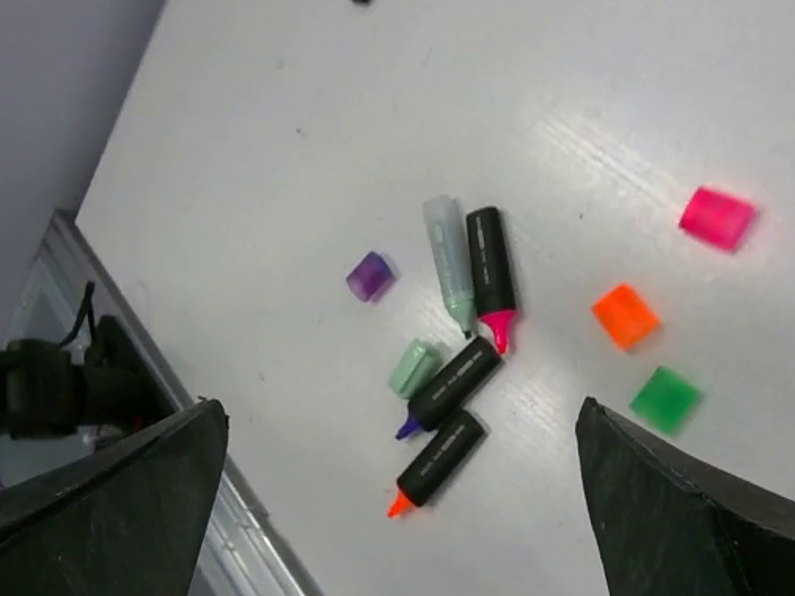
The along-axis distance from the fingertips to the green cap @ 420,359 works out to 18.5 centimetres.
